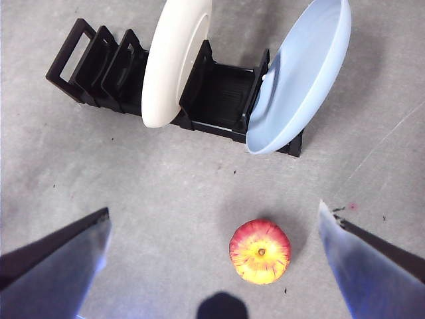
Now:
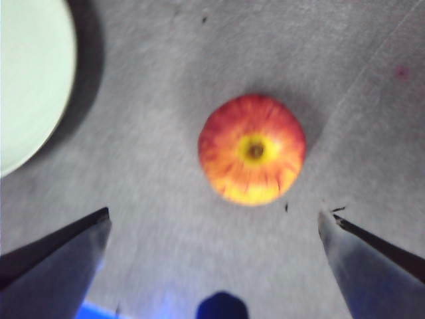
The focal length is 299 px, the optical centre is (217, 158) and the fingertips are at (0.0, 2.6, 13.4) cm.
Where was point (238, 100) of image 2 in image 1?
[251, 222]
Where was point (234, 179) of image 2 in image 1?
[248, 267]
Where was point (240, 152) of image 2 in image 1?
[252, 251]
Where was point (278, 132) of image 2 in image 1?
[273, 241]
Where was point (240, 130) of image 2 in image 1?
[252, 239]
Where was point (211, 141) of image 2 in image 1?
[236, 245]
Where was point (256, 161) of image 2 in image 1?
[261, 257]
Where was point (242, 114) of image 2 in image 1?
[253, 230]
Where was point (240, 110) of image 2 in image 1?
[252, 228]
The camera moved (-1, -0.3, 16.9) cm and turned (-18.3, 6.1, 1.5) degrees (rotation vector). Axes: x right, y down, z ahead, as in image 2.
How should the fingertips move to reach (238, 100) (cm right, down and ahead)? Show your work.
Same point in image 1: (251, 222)
Lens distortion: small
With the camera's turn undone = (251, 222) rotated by (18.3, -6.1, -1.5) degrees = (219, 125)
Parallax in y = 125 − 100 = 25 px
Pixels from centre = 125 − 158 = -33 px
Depth = (focal length × move down − pixels from centre × move ahead) / parallax = (299 × (-0.3) − (-33) × 16.9) / 25 = (-89.7 − (-557.7)) / 25 = 468 / 25 = 18.7 cm
Right of the camera = (x − centre x) × depth / focal length = (238 − 217) × 18.7 / 299 = 1.3 cm
Down from the camera = (y − centre y) × depth / focal length = (100 − 158) × 18.7 / 299 = -3.6 cm
Offset = (right, down, depth) − fingertips = (1.3, -3.6, 18.7) − (0.0, 2.6, 13.4) = (1.3, -6.2, 5.3) cm
Between the fingers? no
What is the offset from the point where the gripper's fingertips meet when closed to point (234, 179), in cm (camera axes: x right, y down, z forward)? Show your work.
Same point in image 1: (248, 267)
Lens distortion: small, but the point shifts too little to triangulate reliably
Estimated depth ≈ 17.8 cm
Right of the camera = (x − centre x) × depth / focal length = (234 − 217) × 17.8 / 299 = 1.0 cm
Down from the camera = (y − centre y) × depth / focal length = (179 − 158) × 17.8 / 299 = 1.3 cm
Offset = (right, down, depth) − fingertips = (1.0, 1.3, 17.8) − (0.0, 2.6, 13.4) = (1.0, -1.3, 4.4) cm
Between the fingers? no
